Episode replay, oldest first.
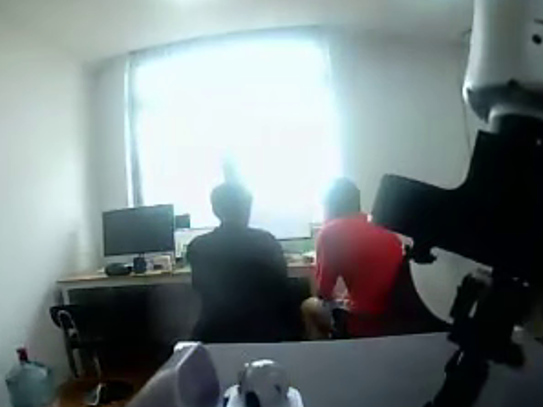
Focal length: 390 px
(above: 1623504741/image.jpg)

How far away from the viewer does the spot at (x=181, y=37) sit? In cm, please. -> 284 cm.
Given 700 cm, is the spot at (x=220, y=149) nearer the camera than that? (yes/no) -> Yes.
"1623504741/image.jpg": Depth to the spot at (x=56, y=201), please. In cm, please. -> 236 cm.
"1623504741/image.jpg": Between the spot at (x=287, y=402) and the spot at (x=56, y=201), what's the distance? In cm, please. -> 270 cm.
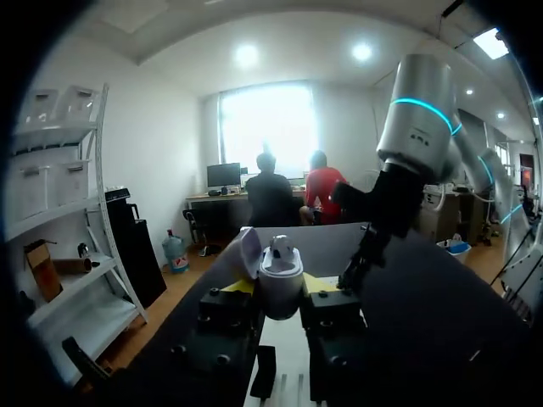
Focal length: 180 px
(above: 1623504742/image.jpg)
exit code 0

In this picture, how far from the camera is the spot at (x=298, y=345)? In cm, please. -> 19 cm.
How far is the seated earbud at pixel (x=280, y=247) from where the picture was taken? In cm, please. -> 10 cm.
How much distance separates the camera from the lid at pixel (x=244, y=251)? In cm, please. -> 10 cm.
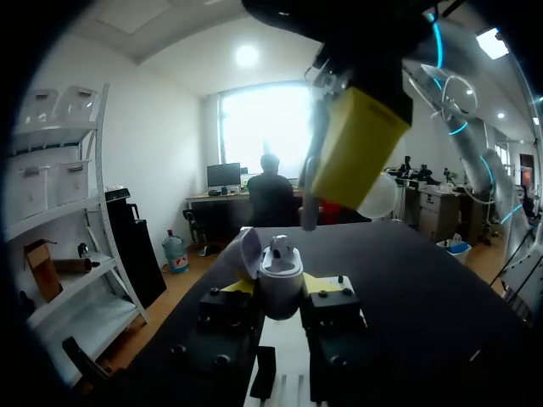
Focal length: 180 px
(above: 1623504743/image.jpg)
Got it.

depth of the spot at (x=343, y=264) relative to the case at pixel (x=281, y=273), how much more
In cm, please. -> 31 cm.
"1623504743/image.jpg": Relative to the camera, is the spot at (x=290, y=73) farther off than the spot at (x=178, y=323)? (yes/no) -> Yes.
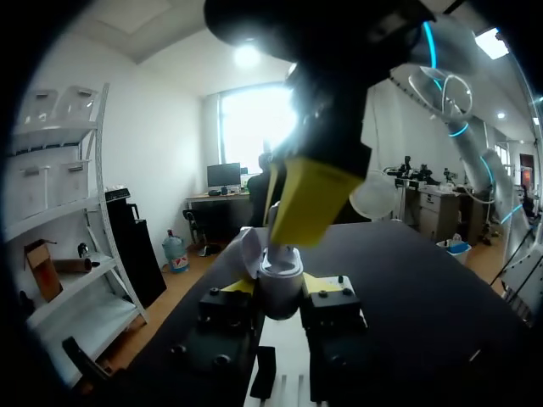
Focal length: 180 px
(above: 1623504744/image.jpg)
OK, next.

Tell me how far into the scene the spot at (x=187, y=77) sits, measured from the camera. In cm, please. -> 183 cm.
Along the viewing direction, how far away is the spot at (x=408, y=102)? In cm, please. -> 187 cm.
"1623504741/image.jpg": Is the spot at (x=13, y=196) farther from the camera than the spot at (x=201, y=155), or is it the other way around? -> The spot at (x=201, y=155).
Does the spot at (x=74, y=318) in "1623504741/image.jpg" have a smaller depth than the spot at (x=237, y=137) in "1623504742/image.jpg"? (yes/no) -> Yes.
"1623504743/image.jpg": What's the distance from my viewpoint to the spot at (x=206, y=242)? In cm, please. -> 230 cm.
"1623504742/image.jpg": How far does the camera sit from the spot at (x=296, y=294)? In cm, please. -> 9 cm.
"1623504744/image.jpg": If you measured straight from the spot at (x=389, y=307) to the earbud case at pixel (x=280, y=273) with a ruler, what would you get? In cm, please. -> 27 cm.
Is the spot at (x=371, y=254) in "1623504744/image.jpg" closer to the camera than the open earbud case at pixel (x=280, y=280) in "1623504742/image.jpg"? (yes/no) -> No.
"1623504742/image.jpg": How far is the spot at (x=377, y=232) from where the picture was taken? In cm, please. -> 19 cm.
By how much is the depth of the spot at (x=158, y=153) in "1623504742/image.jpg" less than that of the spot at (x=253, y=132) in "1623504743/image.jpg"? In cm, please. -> 96 cm.
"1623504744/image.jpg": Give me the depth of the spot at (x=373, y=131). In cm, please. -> 249 cm.
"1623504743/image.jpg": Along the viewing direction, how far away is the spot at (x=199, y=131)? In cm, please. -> 263 cm.
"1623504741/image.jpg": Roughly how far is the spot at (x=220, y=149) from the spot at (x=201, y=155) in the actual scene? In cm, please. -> 15 cm.
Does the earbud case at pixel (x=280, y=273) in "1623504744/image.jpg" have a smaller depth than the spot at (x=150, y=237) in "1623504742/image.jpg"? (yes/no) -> Yes.
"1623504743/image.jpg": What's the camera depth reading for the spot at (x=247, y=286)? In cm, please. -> 9 cm.
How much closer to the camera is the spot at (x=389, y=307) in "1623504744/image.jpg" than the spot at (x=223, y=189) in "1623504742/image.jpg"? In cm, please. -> 205 cm.
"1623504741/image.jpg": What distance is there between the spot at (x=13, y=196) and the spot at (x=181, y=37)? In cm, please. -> 174 cm.
